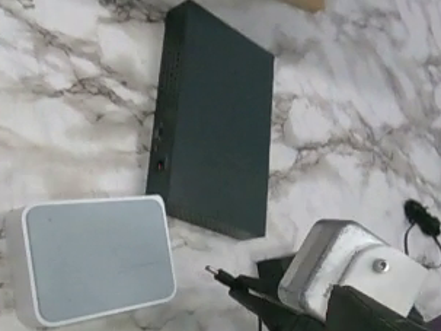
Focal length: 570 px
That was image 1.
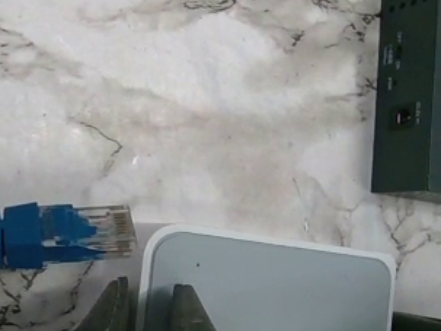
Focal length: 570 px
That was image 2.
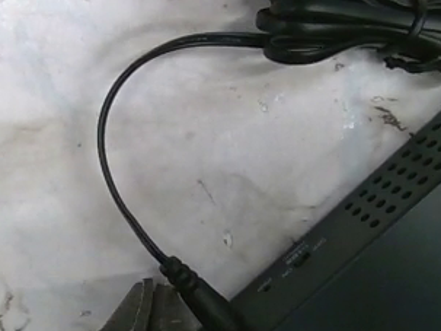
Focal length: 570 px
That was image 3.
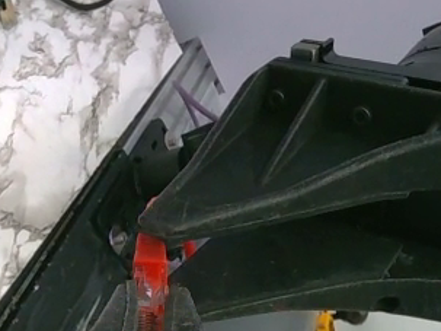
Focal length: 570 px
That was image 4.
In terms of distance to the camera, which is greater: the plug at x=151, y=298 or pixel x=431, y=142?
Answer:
pixel x=431, y=142
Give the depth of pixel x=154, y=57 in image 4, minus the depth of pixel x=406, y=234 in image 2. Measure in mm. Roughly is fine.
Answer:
483 mm
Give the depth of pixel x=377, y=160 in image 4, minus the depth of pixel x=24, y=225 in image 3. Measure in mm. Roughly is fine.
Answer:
25 mm
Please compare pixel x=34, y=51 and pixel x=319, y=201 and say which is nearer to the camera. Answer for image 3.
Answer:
pixel x=34, y=51
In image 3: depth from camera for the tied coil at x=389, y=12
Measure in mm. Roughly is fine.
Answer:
~138 mm
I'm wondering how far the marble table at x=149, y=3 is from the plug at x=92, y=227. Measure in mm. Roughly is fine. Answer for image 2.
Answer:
~79 mm
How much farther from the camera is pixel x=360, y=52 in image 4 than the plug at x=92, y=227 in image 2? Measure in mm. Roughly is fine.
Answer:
681 mm
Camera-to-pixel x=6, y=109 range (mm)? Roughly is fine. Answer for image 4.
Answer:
~463 mm
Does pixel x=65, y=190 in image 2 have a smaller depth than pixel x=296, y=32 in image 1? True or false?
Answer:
true
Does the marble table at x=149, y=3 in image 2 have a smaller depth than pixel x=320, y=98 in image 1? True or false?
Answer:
true
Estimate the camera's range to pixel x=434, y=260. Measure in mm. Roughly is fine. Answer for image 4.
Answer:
~192 mm
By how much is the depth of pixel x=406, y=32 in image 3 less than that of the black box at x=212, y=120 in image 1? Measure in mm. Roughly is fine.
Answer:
284 mm
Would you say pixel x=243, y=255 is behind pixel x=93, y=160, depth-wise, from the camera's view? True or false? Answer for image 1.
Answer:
true
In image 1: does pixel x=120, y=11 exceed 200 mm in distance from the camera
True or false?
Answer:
true
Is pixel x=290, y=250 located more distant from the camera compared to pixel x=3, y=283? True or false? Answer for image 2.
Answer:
true
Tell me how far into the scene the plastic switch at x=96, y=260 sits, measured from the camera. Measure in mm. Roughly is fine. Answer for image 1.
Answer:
~329 mm
